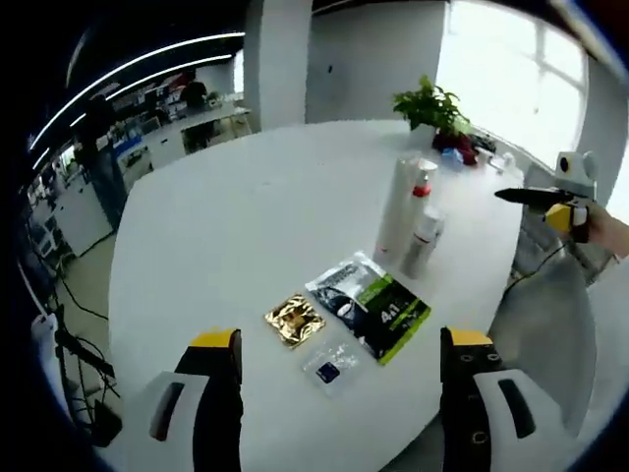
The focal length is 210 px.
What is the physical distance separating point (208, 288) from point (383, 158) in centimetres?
69.5

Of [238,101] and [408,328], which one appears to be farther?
[238,101]

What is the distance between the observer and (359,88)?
2314 mm

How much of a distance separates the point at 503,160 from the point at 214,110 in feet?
11.829

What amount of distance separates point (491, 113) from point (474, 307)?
2254mm

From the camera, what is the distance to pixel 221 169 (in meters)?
0.601

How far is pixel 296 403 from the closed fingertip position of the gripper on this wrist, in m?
0.151

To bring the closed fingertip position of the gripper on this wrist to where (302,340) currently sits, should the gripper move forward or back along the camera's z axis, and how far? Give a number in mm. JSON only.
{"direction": "forward", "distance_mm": 120}

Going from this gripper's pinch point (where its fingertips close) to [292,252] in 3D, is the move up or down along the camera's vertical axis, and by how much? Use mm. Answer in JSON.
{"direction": "up", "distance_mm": 34}

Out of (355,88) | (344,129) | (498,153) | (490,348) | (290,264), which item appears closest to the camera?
(490,348)

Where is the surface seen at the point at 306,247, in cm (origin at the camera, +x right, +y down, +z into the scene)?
(-5.0, 0.8, 36.5)

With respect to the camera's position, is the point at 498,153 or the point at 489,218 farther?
the point at 498,153

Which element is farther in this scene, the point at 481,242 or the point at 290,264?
the point at 481,242

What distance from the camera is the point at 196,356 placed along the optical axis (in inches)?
2.74

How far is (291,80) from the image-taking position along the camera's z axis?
207.7cm

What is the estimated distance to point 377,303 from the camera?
0.287 m

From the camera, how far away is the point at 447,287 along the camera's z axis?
316 mm

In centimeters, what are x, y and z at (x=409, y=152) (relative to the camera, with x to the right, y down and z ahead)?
(32.9, -39.5, 81.8)

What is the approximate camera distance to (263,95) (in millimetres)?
2020

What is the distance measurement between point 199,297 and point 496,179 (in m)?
1.221

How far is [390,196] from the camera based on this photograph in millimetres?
259

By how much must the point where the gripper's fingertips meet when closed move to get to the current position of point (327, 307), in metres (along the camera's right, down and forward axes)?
(-0.007, 0.039, 0.154)

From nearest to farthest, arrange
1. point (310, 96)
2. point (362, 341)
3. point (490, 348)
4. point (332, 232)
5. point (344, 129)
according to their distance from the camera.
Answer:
point (490, 348), point (362, 341), point (332, 232), point (344, 129), point (310, 96)

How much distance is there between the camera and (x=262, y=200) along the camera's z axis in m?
0.467

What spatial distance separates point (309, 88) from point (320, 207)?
3.346 meters

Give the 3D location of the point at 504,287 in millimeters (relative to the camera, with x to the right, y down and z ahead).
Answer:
(348, 92, 314)

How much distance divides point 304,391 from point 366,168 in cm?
61.4
